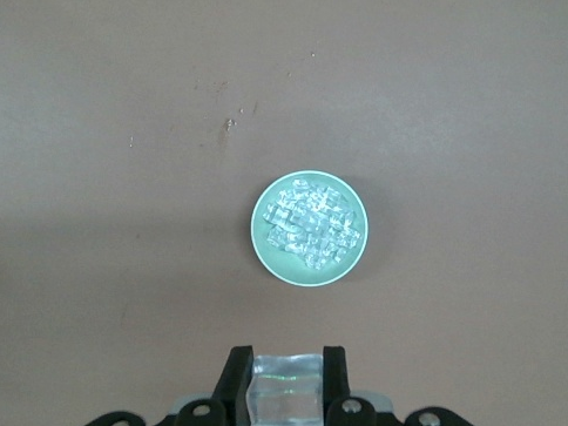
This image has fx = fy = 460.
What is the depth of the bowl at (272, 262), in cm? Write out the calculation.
Physical size ≈ 13.8 cm
Opposite edges: (250, 228), (367, 228)
Size in pixels = 367 − 250 = 117 px
Distance = focal length × physical size ÷ size in pixels = 460 × 13.8 ÷ 117 = 54.3 cm
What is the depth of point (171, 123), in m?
0.563
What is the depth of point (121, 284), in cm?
58.2
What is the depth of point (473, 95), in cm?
56.0
